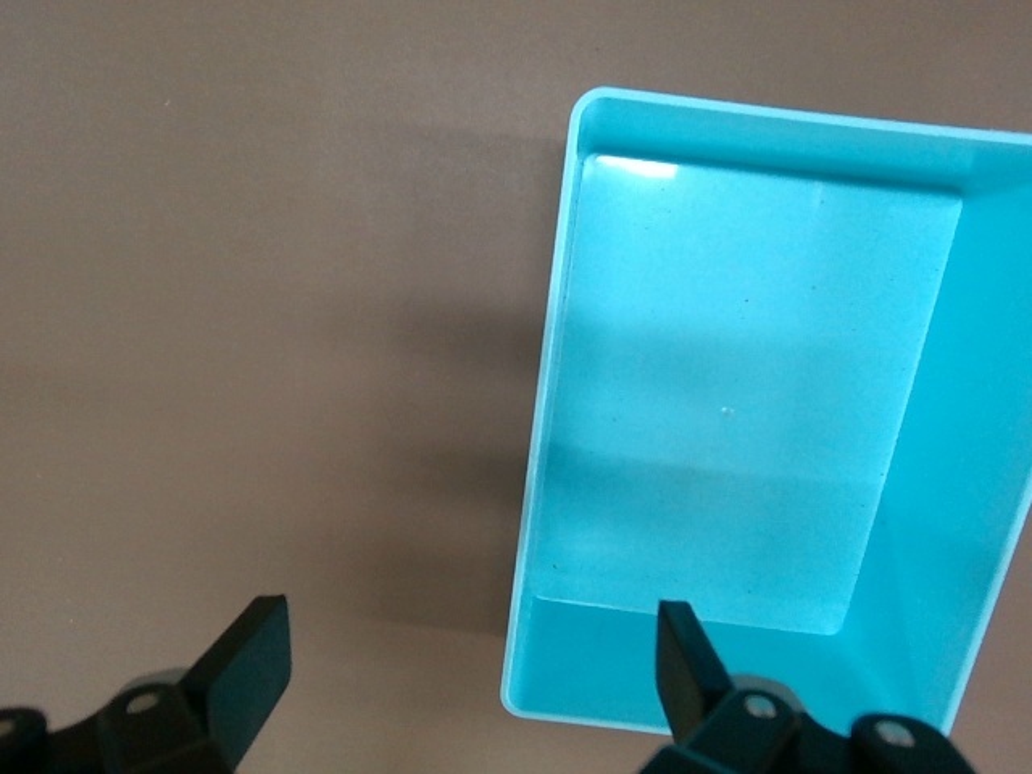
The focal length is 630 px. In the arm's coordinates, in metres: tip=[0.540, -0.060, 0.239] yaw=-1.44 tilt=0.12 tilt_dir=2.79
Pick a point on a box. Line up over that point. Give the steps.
Box: at (726, 437)
Spot straight below the gripper: (520, 398)
Offset right in the image: about 0.131 m
Offset up in the image: about -0.025 m
Image right, in the arm's axes = (cos(yaw), sin(yaw)) = (cos(-1.44), sin(-1.44)) = (0.130, -0.991)
Image up, in the arm's axes = (-sin(yaw), cos(yaw)) = (0.991, 0.130)
Move = offset right * image right + offset up * image up = 0.131 * (0.130, -0.991) + (-0.025) * (0.991, 0.130) = (-0.008, -0.133) m
Target = tip + move = (0.540, -0.060) + (-0.008, -0.133) = (0.532, -0.193) m
Distance to move = sqrt((-0.008)^2 + (-0.133)^2) = 0.133 m
Already lined up (within 0.02 m)? 0.133 >= 0.02, so no
